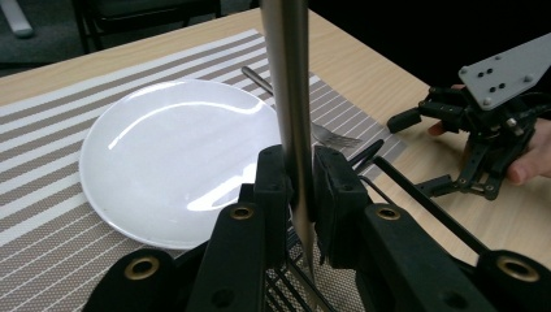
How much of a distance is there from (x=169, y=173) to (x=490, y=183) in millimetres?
297

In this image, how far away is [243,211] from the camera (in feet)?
0.234

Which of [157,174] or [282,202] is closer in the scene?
[282,202]

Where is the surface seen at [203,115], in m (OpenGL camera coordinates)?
(-0.081, 0.046, -0.316)

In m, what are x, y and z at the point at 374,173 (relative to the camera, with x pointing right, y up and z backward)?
(0.112, -0.020, -0.319)

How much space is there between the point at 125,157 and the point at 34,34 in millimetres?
1512

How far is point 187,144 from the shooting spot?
289mm

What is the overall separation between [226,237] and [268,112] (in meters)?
0.269

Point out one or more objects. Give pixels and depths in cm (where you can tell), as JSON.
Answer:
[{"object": "knife", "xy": [289, 98]}, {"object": "white plate", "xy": [176, 150], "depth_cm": 28.3}]

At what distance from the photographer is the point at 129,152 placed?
0.888 feet

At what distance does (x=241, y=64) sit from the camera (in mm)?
394

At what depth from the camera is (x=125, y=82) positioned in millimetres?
333

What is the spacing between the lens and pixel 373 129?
1.190 ft

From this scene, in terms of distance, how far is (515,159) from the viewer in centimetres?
26.4

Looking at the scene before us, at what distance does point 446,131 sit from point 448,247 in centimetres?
15.1

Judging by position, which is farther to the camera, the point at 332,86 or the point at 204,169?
the point at 332,86

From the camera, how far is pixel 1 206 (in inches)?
8.93

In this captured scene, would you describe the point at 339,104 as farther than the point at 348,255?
Yes
